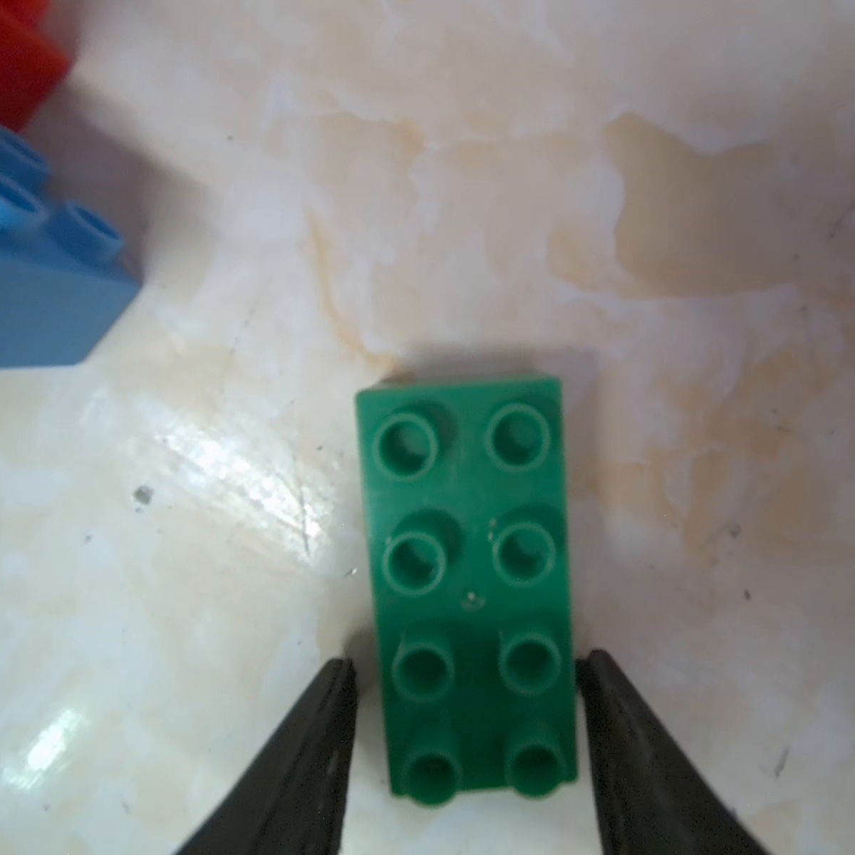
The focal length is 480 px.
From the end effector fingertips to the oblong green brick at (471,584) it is 30 mm.
